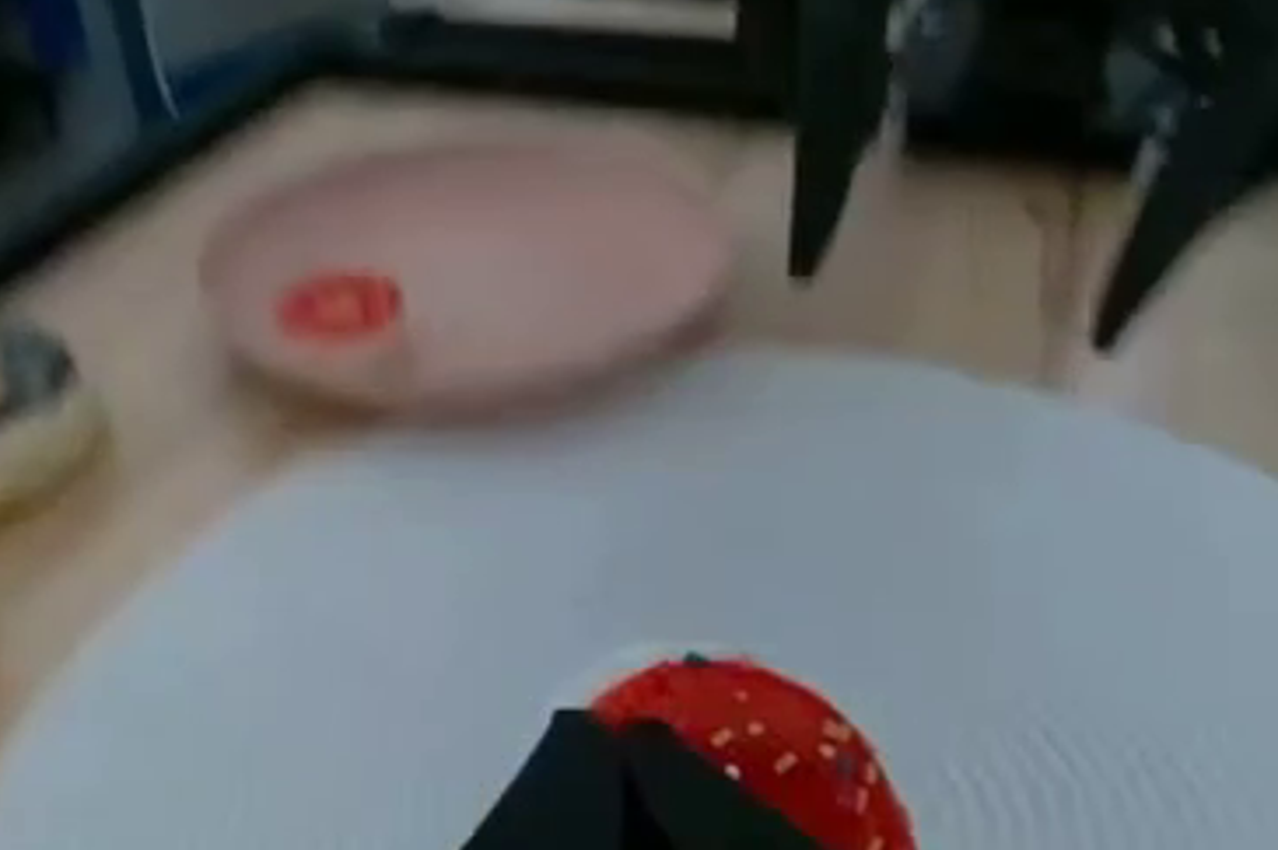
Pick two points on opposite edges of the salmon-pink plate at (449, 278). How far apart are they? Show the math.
Real span ≈ 19.3 cm
Edges: (213, 300), (729, 253)
Span in the image = √((729 - 213)² + (300 - 253)²) = 518 px
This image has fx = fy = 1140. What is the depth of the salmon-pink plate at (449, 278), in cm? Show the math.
Distance = focal length · real span / span in the image = 1140 · 19.3 / 518 = 42.5 cm
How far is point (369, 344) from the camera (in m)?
0.378
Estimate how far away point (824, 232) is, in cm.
18.1
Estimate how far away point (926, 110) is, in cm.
50.0
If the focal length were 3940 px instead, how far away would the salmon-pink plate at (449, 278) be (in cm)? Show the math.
Distance = focal length · real span / span in the image = 3940 · 19.3 / 518 = 146.8 cm
